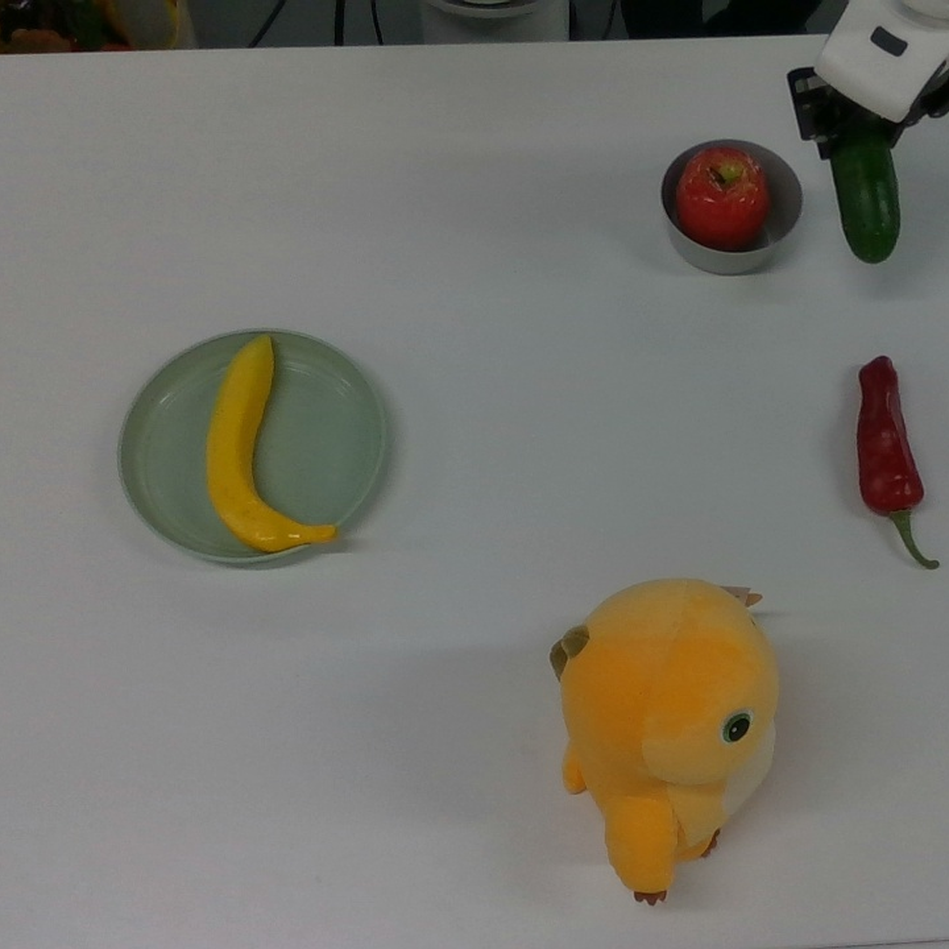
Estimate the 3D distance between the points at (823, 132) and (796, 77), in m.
0.070
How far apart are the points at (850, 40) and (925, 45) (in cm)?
4.3
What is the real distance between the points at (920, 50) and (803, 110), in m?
0.139
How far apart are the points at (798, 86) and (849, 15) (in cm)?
11.5
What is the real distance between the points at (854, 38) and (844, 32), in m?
0.008
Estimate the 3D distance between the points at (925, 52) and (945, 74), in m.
0.083
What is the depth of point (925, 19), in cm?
68.5
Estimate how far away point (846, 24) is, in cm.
69.6
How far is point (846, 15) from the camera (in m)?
0.697
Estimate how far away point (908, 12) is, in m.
0.688
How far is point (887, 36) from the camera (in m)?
0.692
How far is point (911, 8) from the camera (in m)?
0.684
